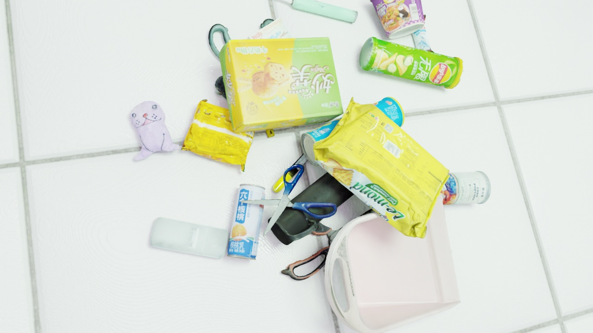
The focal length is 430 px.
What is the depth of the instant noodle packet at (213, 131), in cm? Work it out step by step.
Opposite edges: (190, 123), (251, 145)
True size parallel to the image plane ≈ 12.3 cm
Size in the image = √((251 − 190)² + (145 − 123)²) = 65 px
Depth = focal length × true size / size in the image = 430 × 12.3 / 65 = 81.4 cm
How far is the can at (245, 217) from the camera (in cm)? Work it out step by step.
Opposite edges: (251, 184), (241, 257)
True size parallel to the image plane ≈ 13.6 cm
Size in the image = √((251 − 241)² + (257 − 184)²) = 74 px
Depth = focal length × true size / size in the image = 430 × 13.6 / 74 = 79.0 cm
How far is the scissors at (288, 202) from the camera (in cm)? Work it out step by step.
Opposite edges: (245, 203), (305, 161)
True size parallel to the image plane ≈ 12.8 cm
Size in the image = √((305 − 245)² + (203 − 161)²) = 73 px
Depth = focal length × true size / size in the image = 430 × 12.8 / 73 = 75.4 cm
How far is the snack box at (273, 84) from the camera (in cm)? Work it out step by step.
Opposite edges: (223, 84), (338, 84)
True size parallel to the image plane ≈ 21.7 cm
Size in the image = 338 − 223 = 115 px
Depth = focal length × true size / size in the image = 430 × 21.7 / 115 = 81.1 cm
